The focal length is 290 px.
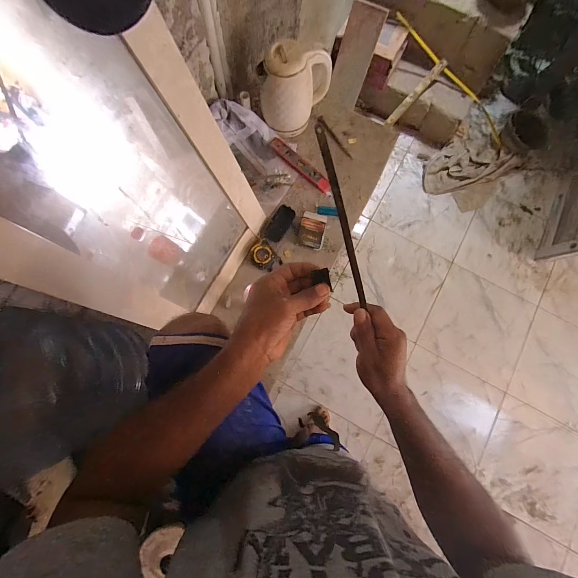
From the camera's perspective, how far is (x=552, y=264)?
1.553 m

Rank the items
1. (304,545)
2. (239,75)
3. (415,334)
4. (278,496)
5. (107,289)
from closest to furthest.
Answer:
(304,545) → (278,496) → (107,289) → (239,75) → (415,334)

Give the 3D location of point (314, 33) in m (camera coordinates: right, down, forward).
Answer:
(0.114, -1.124, 1.300)

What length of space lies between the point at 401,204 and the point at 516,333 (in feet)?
2.891

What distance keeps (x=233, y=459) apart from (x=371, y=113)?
182.2cm

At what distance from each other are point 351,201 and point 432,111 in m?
1.146

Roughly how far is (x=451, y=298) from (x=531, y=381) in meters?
0.547

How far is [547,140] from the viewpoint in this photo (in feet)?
5.705

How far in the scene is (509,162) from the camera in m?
1.597

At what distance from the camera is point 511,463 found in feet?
4.607

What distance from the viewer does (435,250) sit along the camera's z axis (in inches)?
62.67

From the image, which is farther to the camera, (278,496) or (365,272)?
(365,272)

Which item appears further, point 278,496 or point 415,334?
point 415,334

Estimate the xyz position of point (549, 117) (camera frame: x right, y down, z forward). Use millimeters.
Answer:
(1539, -1011, 1741)

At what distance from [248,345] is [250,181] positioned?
0.690 m

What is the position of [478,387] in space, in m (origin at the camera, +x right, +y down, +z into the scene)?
(0.936, 0.486, 1.459)

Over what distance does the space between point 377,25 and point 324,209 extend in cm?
111.8

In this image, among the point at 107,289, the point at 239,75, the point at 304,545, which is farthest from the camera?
the point at 239,75

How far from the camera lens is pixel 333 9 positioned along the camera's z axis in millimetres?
1282

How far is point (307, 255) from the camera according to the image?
2.724 feet

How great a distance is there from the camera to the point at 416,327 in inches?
58.99

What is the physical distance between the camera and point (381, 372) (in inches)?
14.36
